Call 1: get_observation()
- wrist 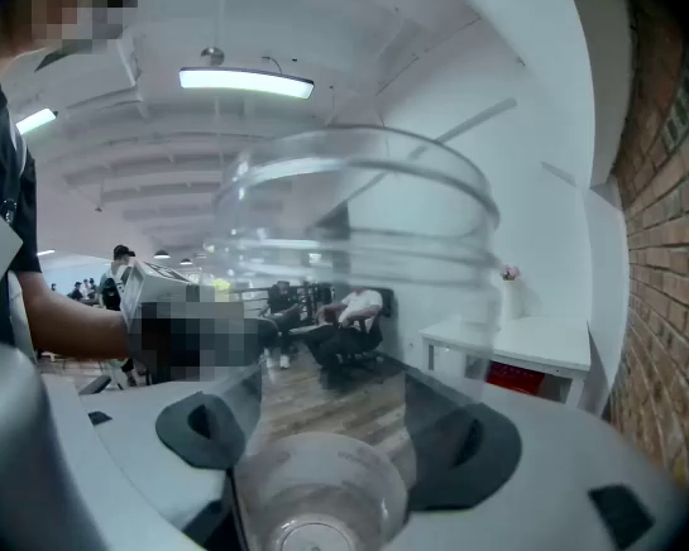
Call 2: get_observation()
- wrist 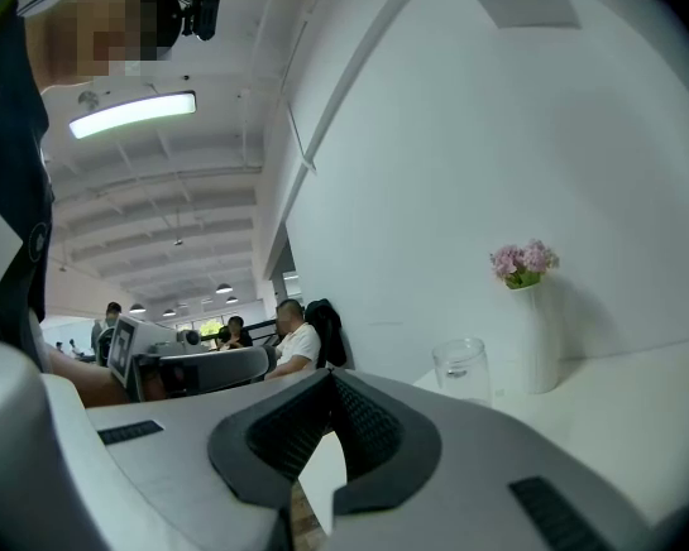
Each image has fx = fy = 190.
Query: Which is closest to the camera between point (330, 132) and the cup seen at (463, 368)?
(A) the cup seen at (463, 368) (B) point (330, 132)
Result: (A) the cup seen at (463, 368)
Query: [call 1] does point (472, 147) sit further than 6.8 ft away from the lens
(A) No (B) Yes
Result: (A) No
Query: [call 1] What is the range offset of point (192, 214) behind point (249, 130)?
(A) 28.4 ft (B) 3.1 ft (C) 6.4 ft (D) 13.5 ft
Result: (C) 6.4 ft
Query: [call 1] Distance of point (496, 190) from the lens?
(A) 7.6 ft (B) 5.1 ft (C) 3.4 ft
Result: (C) 3.4 ft
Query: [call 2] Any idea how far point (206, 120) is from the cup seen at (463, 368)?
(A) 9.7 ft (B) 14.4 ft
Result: (A) 9.7 ft
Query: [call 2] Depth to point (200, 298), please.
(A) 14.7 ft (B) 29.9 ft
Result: (A) 14.7 ft
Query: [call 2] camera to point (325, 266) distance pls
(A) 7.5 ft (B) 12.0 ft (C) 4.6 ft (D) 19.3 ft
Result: (C) 4.6 ft
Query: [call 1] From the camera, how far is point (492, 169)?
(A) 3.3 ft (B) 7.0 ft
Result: (A) 3.3 ft
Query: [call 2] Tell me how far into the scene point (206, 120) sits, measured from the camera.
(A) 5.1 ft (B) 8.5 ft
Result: (A) 5.1 ft
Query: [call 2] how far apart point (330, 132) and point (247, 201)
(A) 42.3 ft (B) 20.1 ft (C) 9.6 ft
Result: (C) 9.6 ft
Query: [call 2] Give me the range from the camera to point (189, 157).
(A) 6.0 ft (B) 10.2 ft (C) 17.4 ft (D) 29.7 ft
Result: (A) 6.0 ft
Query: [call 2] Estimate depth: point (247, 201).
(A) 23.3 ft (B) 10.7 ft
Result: (B) 10.7 ft
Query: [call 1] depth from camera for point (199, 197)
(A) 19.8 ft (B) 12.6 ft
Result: (B) 12.6 ft
